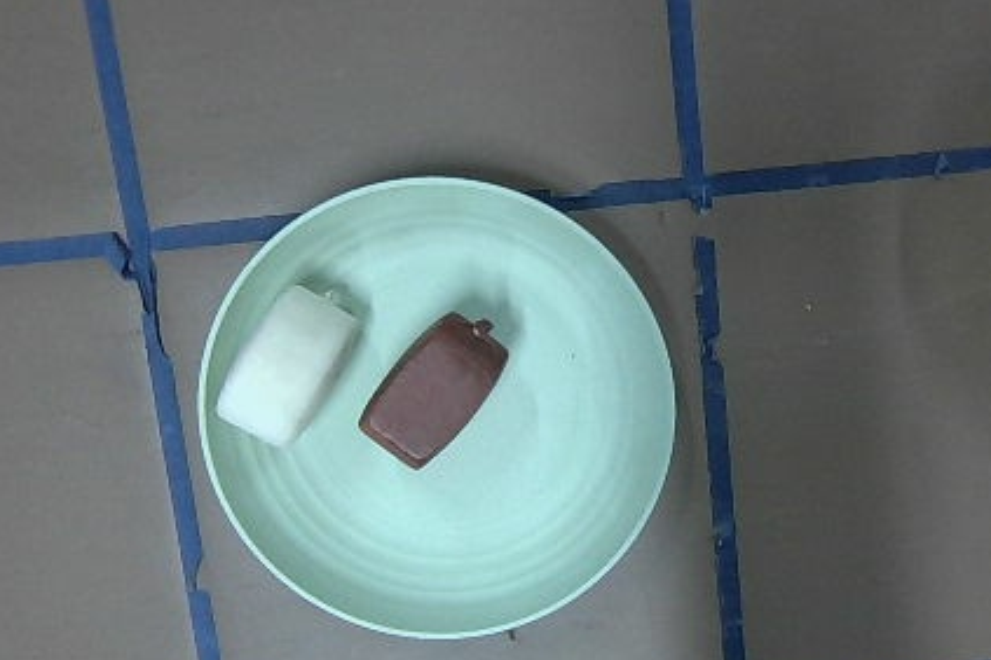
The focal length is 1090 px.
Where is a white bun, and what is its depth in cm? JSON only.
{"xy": [286, 368], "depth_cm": 43.9}
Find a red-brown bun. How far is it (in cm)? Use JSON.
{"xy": [434, 392], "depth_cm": 43.8}
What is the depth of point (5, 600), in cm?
49.6
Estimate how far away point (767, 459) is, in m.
0.50
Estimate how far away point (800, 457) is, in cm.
49.6
